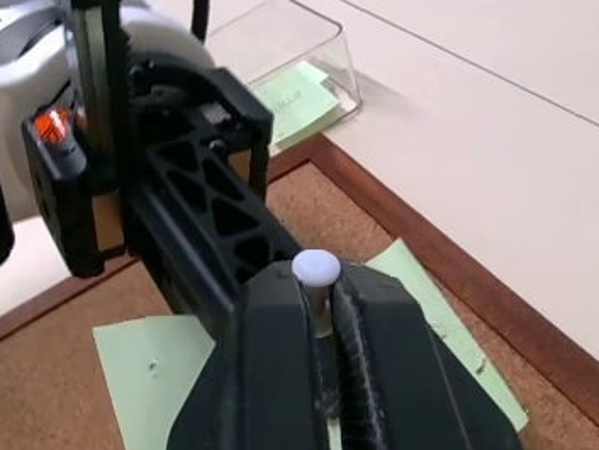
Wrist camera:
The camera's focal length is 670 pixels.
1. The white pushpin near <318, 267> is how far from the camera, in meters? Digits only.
0.095
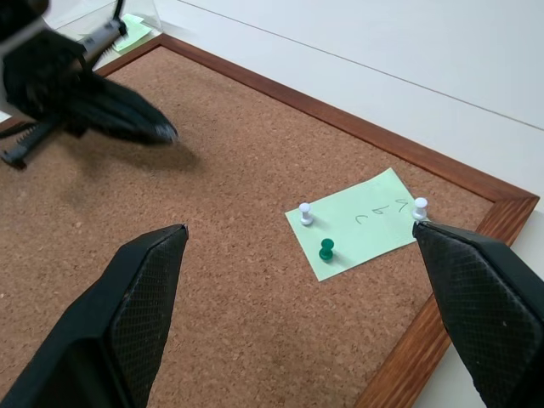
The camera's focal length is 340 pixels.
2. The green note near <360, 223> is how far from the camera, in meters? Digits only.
0.201
